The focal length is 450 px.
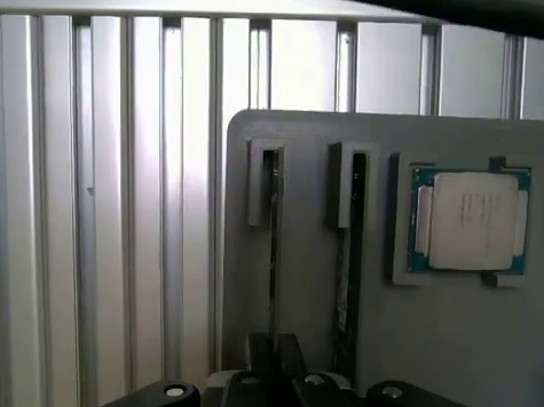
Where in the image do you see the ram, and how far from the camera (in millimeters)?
(275, 250), 199 millimeters

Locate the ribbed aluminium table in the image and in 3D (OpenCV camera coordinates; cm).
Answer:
(8, 226), at (-12.2, 1.1, 19.9)

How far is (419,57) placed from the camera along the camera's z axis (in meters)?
0.216

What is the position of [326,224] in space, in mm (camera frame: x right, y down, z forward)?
(24, 9, 201)

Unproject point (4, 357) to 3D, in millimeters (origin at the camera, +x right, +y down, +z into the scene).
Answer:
(-127, 73, 201)

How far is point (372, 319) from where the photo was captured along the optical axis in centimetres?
20.6

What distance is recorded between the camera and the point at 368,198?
182mm

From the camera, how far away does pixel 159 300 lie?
0.208 m

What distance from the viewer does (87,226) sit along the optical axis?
0.205 metres

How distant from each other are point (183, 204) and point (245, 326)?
0.206ft

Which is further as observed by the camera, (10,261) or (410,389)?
(10,261)

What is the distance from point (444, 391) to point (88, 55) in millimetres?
227

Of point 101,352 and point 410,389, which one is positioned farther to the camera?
point 101,352

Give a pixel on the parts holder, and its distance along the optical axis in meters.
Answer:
(443,342), 0.211 meters

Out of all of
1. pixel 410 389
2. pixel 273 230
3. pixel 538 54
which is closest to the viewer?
pixel 410 389

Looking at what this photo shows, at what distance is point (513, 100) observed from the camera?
0.729 ft

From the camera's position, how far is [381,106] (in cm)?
21.4

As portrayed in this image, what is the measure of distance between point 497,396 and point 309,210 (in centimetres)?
12.6

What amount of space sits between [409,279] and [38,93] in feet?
0.610

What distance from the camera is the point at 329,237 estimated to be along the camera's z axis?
0.202 meters
